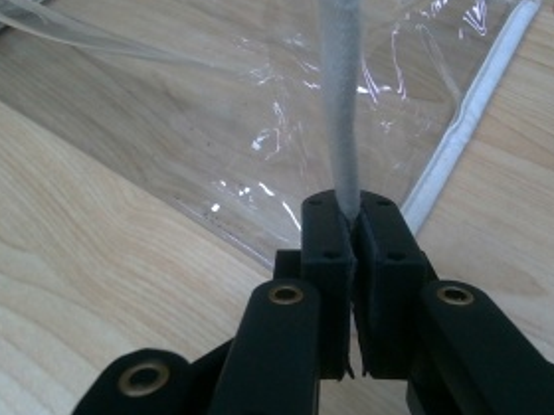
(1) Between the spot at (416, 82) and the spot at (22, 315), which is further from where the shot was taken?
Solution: the spot at (416, 82)
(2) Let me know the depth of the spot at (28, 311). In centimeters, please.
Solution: 15.3 cm
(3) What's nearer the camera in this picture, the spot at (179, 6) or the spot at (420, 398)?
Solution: the spot at (420, 398)
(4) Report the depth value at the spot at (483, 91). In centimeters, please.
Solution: 18.6 cm
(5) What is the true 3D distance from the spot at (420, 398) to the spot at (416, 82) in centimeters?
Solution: 15.7 cm
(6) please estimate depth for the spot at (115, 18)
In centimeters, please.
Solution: 24.3 cm
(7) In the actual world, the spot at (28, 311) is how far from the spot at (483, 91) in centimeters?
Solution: 20.1 cm
